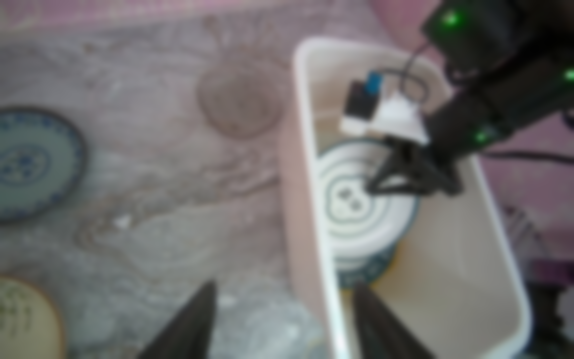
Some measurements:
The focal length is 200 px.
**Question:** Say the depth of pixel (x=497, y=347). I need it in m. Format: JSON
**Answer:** {"answer_m": 0.188}

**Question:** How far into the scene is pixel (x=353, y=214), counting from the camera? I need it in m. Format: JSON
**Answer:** {"answer_m": 0.305}

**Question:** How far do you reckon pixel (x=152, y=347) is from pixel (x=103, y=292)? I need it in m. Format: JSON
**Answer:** {"answer_m": 0.291}

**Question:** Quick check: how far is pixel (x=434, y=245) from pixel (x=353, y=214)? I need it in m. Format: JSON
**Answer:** {"answer_m": 0.120}

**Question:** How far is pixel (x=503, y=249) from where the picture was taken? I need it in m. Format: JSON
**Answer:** {"answer_m": 0.223}

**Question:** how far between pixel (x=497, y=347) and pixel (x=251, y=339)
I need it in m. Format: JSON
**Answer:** {"answer_m": 0.274}

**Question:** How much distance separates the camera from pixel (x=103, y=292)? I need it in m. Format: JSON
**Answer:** {"answer_m": 0.257}

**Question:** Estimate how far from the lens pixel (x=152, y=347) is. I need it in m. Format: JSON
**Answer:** {"answer_m": 0.060}

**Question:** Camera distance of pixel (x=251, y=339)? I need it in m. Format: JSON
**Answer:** {"answer_m": 0.288}

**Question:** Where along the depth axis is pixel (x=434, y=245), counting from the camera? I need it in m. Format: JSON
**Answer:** {"answer_m": 0.291}

